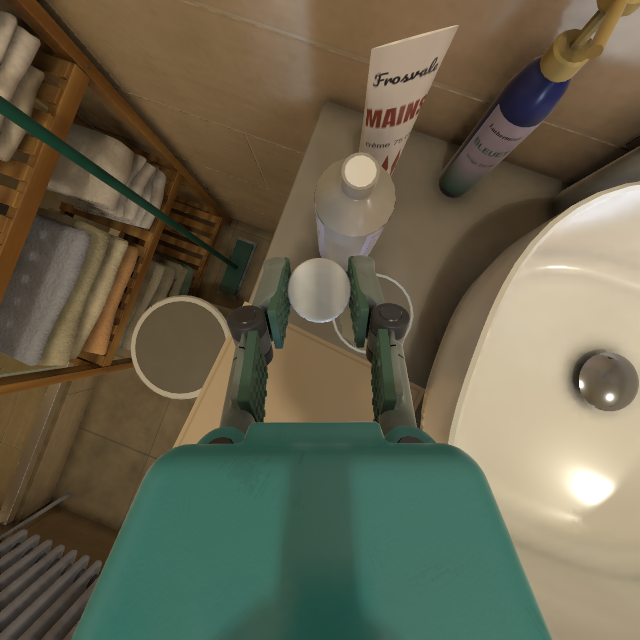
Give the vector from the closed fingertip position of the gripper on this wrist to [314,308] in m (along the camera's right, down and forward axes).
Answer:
(-0.002, 0.009, -0.004)

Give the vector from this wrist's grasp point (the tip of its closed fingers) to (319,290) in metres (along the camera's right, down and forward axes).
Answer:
(0.000, 0.000, -0.004)

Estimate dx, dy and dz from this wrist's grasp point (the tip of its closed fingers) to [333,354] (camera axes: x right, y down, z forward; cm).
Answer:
(1.8, 6.0, 20.8)

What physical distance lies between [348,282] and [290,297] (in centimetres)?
3.0

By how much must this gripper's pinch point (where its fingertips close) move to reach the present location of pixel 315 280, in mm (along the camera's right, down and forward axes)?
(-2, -5, -3)

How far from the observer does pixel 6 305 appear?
524 mm

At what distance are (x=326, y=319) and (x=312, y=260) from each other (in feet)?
0.101

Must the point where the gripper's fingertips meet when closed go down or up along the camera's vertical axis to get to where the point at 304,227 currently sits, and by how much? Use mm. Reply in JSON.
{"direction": "up", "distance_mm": 109}

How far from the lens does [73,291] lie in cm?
56.6

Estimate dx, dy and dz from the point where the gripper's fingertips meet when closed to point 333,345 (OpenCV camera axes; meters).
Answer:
(0.018, 0.048, 0.208)

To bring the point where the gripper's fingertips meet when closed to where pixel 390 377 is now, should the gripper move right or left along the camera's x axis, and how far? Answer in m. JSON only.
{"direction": "right", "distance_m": 0.023}

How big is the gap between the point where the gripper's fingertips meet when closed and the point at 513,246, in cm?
20.6

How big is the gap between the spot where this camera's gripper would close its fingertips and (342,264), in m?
0.179

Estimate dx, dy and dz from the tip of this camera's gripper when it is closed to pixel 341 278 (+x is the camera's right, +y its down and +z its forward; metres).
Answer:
(0.011, -0.006, -0.004)

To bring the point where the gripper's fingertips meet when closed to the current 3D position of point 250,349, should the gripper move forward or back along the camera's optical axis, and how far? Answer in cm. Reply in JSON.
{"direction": "back", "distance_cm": 4.4}

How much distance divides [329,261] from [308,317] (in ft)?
0.100

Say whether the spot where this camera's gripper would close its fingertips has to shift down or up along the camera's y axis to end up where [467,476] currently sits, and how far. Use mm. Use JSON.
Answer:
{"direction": "down", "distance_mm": 44}

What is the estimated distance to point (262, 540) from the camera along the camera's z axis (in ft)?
0.141

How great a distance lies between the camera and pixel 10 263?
16.89 inches

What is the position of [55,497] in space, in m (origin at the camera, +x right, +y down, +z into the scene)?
(-1.086, 0.729, 1.071)
